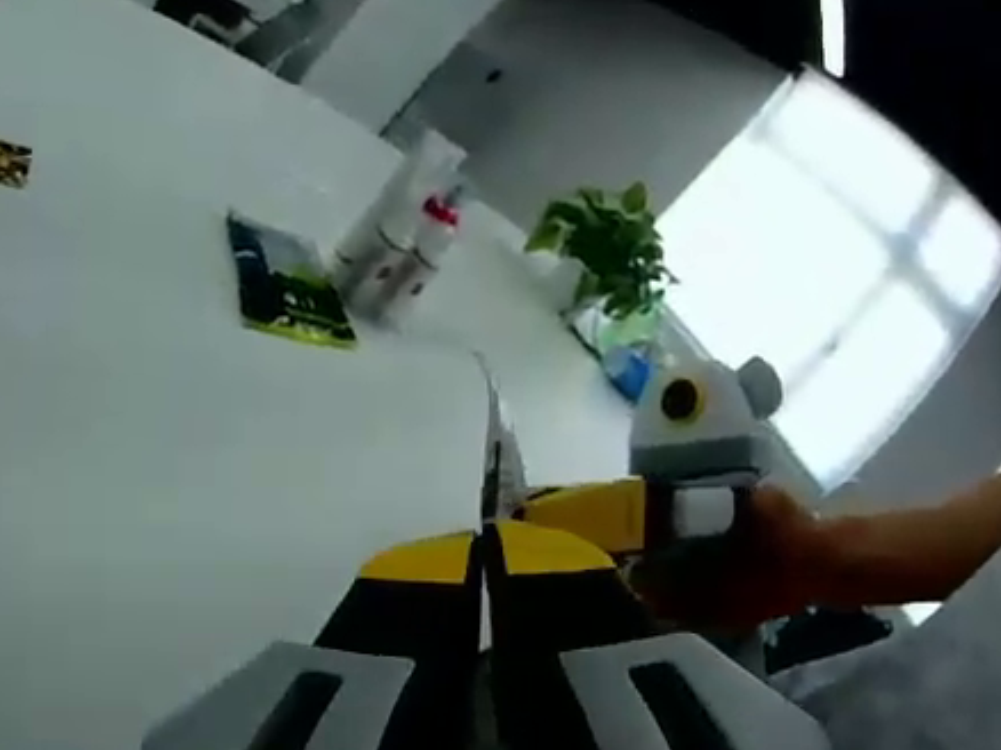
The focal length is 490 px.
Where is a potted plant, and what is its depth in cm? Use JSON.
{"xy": [599, 229], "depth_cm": 114.9}
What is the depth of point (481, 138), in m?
3.27
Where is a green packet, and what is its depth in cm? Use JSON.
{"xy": [291, 298], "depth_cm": 40.0}
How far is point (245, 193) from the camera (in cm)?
48.4
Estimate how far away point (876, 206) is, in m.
1.80
